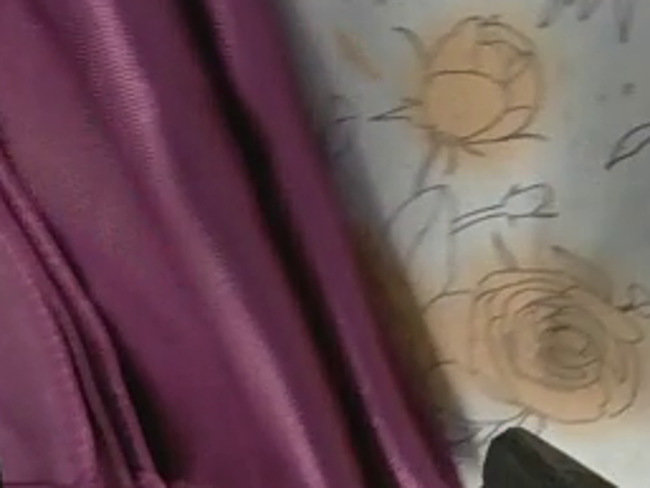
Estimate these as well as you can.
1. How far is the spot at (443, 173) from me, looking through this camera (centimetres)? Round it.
16 cm.
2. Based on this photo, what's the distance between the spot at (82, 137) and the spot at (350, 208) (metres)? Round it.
0.05 m.
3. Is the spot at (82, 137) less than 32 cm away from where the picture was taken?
Yes.
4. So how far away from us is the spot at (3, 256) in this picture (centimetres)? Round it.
22 cm.
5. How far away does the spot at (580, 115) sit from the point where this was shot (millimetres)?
142 mm.
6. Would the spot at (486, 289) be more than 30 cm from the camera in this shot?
No.
